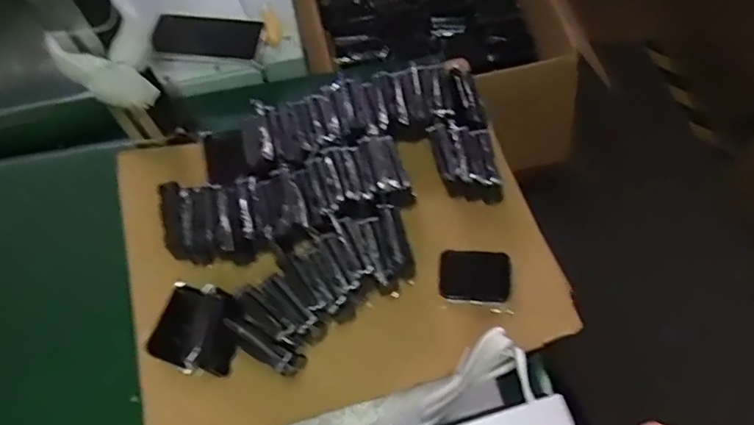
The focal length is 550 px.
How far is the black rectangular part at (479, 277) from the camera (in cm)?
65.6
